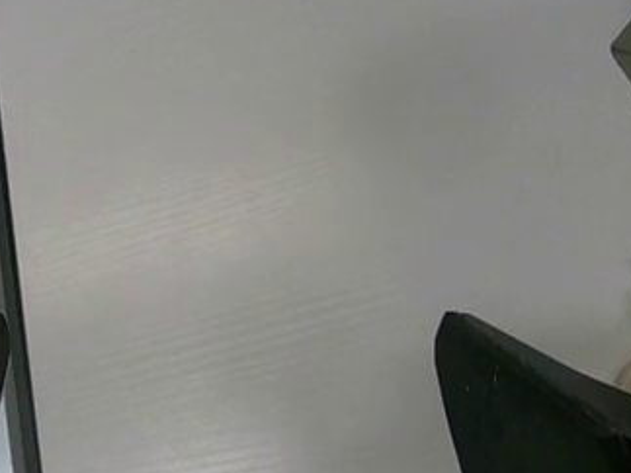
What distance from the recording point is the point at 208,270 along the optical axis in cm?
35.4

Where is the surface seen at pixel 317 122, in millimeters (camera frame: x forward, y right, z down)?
(366, 0, -54)

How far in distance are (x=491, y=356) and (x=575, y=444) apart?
1.16 inches

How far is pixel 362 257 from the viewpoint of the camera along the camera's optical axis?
0.35 metres

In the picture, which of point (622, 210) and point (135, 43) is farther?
point (135, 43)

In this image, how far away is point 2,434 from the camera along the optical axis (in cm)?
34.5

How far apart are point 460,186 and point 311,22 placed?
111mm

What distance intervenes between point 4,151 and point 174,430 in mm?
174

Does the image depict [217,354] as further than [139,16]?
No

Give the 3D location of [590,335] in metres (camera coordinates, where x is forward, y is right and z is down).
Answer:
(0.326, 0.111, 0.040)

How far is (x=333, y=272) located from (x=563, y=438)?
0.25m

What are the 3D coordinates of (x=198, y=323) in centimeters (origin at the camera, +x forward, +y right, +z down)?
(34.8, -5.4, 4.0)

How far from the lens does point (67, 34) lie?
0.40m

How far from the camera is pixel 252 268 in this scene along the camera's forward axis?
35.1cm

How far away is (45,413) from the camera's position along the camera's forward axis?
0.35 m

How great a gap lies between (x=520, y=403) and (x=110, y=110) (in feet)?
1.03

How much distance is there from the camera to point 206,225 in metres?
0.36

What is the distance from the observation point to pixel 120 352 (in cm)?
34.8

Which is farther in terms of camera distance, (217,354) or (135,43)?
(135,43)

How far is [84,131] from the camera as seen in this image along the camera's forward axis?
380 millimetres

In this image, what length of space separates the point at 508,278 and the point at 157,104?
18.7cm
